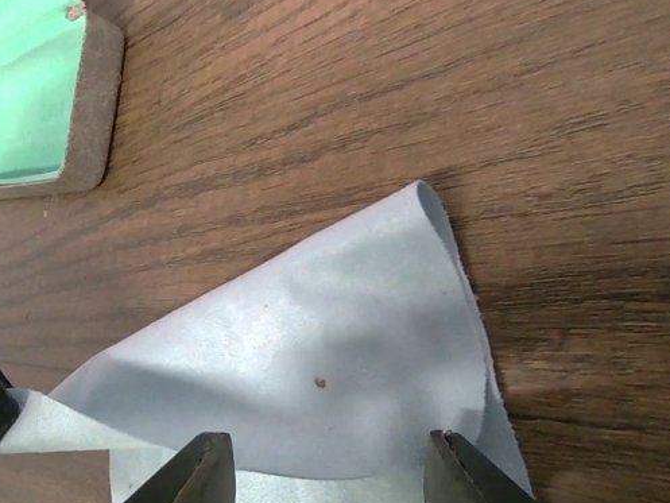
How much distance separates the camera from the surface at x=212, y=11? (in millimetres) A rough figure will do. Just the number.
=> 171
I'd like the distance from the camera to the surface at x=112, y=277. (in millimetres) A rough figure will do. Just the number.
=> 190
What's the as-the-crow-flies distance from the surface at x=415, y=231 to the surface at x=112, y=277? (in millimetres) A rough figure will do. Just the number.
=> 131
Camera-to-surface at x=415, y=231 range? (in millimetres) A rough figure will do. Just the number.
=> 102
